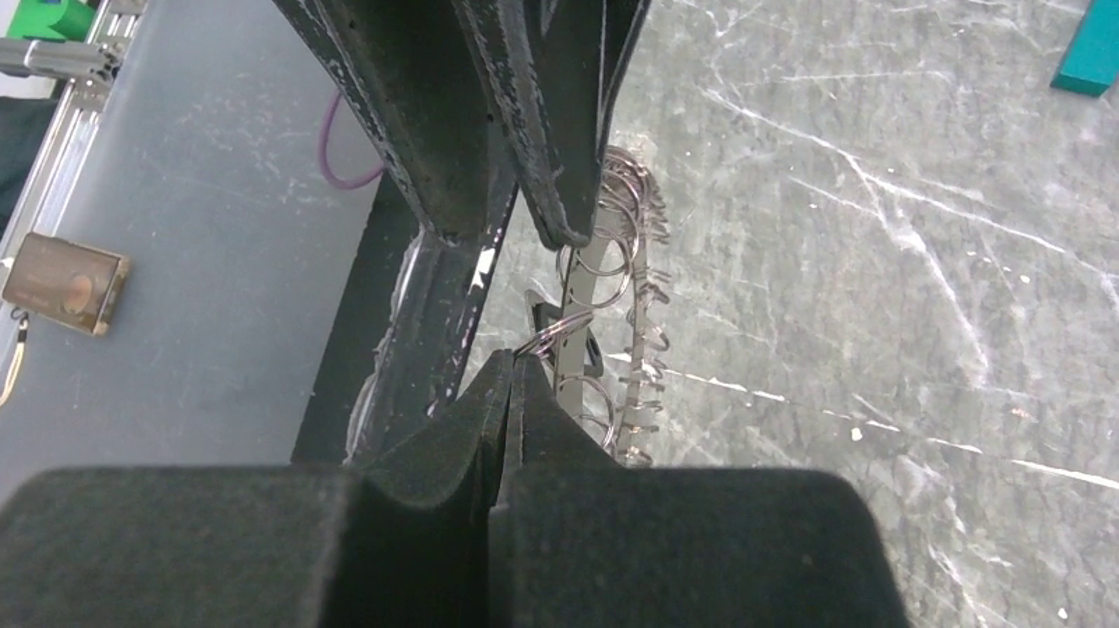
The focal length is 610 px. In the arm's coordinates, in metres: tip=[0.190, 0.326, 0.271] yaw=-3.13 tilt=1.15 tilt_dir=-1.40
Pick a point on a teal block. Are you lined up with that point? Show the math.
Teal block: at (1087, 69)
Spot straight below the gripper: (662, 418)
Error right in the image ≈ 0.253 m
Error up in the image ≈ 0.191 m
Image right, in the arm's axes = (cos(yaw), sin(yaw)) = (cos(-3.13), sin(-3.13)) = (-1.000, -0.012)
Image up, in the arm's axes = (-sin(yaw), cos(yaw)) = (0.012, -1.000)
Move = error right × image right + error up × image up = 0.253 × (-1.000, -0.012) + 0.191 × (0.012, -1.000) = (-0.251, -0.194) m
Target = tip + move = (0.190, 0.326) + (-0.251, -0.194) = (-0.061, 0.132) m
Distance to move = √((-0.251)² + (-0.194)²) = 0.317 m
Lined up (within 0.02 m)? 0.317 ≥ 0.02, so no
